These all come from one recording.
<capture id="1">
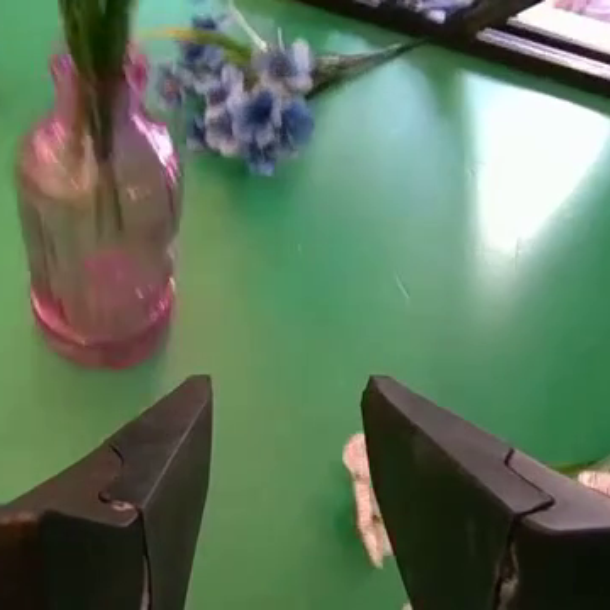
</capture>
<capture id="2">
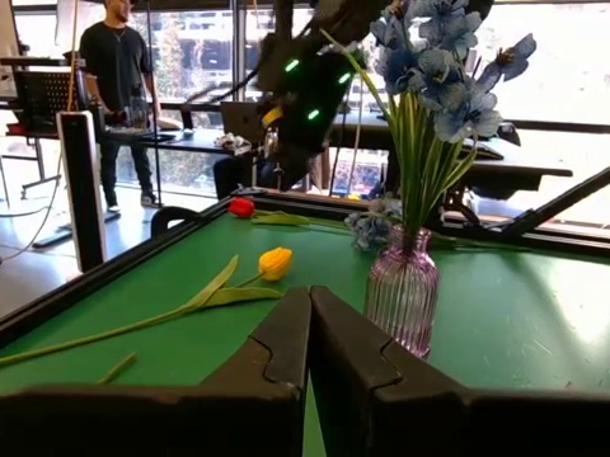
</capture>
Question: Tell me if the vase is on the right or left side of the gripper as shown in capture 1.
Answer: left

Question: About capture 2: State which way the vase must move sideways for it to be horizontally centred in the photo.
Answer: left

